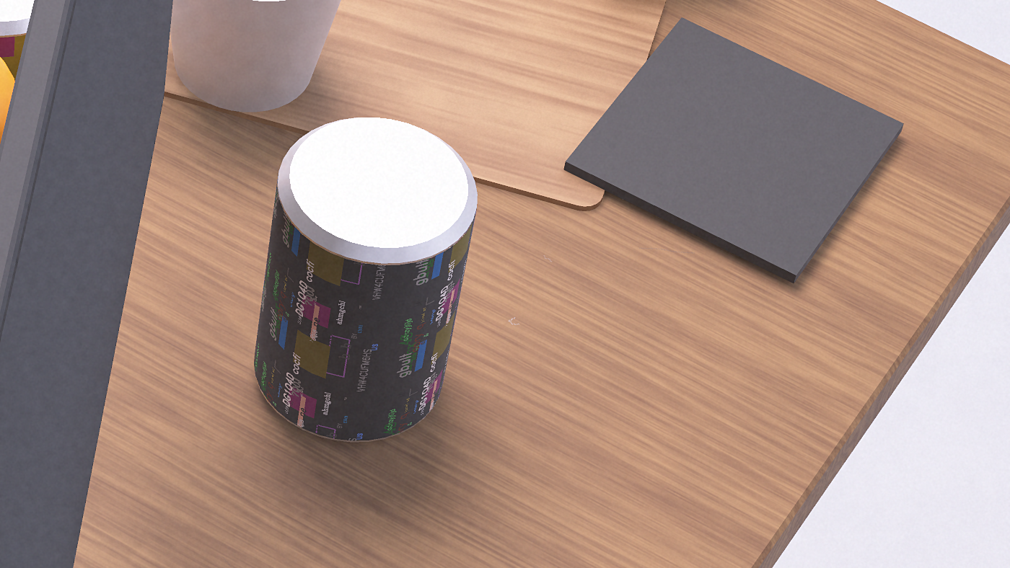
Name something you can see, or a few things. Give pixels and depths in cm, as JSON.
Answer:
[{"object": "can", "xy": [363, 277], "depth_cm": 127.4}]

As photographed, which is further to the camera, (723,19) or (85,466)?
(723,19)

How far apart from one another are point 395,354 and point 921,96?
32.6 centimetres

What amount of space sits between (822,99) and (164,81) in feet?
1.124

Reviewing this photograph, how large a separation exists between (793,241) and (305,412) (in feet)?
0.757

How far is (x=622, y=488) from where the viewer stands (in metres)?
1.352

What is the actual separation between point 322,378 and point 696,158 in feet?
0.745

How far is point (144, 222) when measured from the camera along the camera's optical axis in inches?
55.51

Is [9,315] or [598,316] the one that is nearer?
[9,315]

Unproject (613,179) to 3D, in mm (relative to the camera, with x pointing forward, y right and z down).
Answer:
(1452, 45, -43)

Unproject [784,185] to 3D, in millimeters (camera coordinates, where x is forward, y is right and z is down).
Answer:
(1463, 116, -41)

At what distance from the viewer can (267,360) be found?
1.338 m

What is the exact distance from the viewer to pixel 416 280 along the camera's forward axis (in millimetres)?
1281

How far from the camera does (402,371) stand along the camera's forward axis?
4.328 ft

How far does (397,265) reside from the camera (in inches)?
50.02

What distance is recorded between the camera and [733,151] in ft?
4.831

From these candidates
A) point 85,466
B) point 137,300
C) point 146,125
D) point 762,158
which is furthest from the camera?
point 762,158

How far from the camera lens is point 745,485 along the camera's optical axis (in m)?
1.361
